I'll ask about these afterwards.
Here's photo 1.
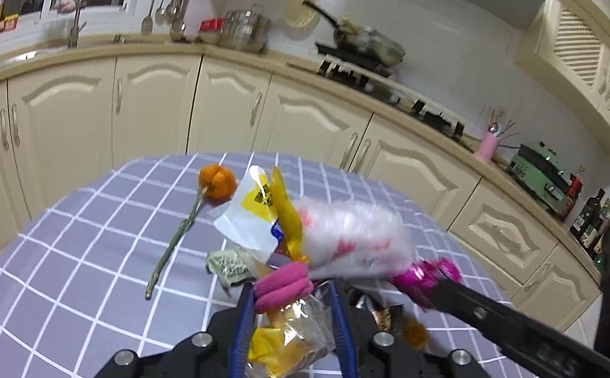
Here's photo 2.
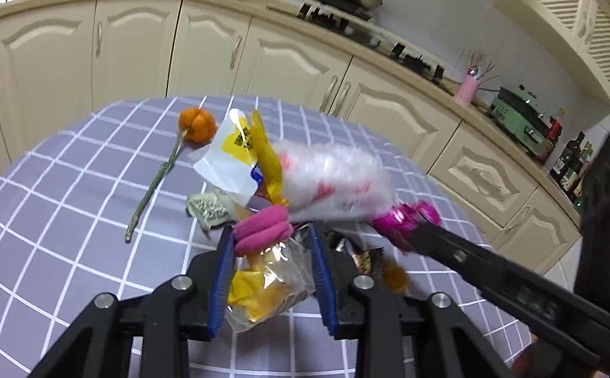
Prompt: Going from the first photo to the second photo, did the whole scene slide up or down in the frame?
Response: Up

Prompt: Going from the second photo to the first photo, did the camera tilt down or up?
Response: Up

